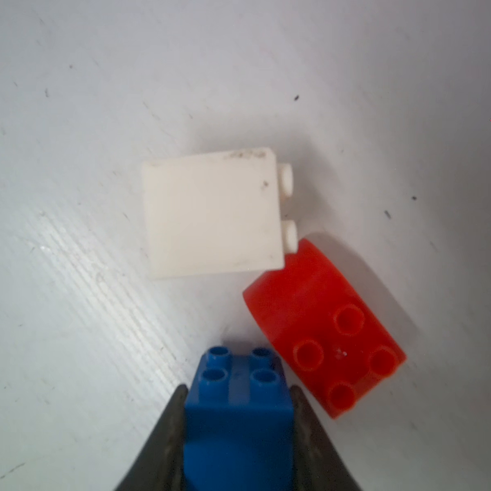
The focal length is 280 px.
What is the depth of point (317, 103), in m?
0.10
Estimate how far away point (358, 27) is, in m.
0.10
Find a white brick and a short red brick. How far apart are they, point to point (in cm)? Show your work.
White brick: pixel (211, 213), depth ~ 8.1 cm
Short red brick: pixel (323, 327), depth ~ 9.0 cm
Offset across the image ~ 5.0 cm
Depth offset = 9.0 - 8.1 = 0.9 cm
Total distance = sqrt(offset across the image**2 + depth offset**2) = sqrt(5.0**2 + 0.9**2) = 5.1 cm
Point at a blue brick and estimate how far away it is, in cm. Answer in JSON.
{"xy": [237, 420], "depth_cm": 7.4}
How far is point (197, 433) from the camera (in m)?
0.07
